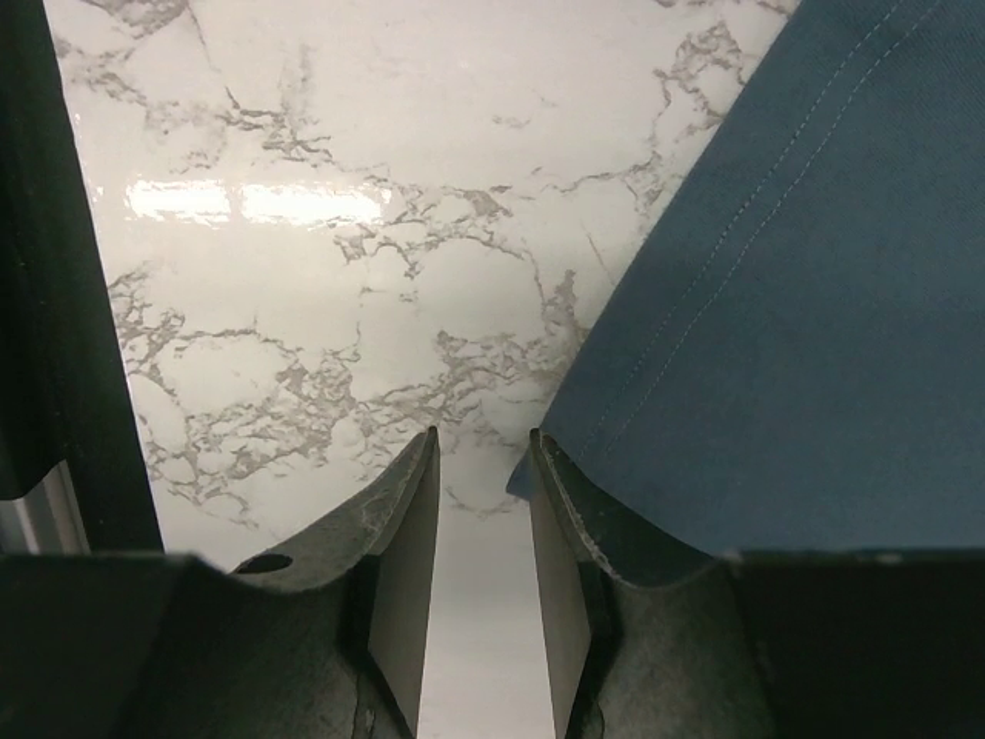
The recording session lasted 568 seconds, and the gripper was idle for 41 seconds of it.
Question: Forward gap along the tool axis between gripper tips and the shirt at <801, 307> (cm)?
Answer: Ignoring sideways offset, the shirt at <801, 307> is ahead of the fingertips along the tool axis by 2.6 cm.

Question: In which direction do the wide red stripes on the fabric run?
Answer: The fabric has no red stripes; it is a plain blue-grey with stitching near its edge.

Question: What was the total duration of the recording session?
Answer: 568 seconds

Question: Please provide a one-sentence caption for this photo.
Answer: A dark two-fingered gripper is positioned at the corner of a piece of cloth on a marble-patterned surface.

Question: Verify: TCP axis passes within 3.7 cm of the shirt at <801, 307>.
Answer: No.

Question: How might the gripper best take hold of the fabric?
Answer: Pinch it gently by the corner.

